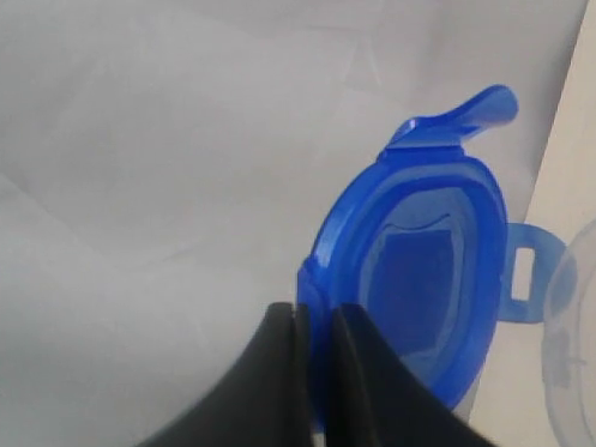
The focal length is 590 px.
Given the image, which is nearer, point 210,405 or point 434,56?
point 210,405

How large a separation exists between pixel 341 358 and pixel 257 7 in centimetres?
42.3

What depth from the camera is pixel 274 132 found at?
18.69 inches

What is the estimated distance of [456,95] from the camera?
49.5 cm

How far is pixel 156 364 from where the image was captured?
467mm

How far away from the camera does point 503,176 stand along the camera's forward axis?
0.508 m

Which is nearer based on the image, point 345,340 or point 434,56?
point 345,340

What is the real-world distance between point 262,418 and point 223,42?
0.431m

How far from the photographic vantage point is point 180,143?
18.36 inches

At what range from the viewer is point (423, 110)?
492 millimetres

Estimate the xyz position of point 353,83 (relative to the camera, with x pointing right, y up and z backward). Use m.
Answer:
(0.045, 0.115, -0.482)

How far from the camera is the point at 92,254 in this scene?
46.1 centimetres

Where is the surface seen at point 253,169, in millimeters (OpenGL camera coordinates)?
(-35, 43, -474)

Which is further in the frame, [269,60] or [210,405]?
[269,60]

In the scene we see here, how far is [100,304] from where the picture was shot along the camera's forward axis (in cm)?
46.1

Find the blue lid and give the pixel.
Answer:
[423,282]

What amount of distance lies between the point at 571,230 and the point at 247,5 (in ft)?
0.999

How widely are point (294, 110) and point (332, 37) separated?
6.7 centimetres
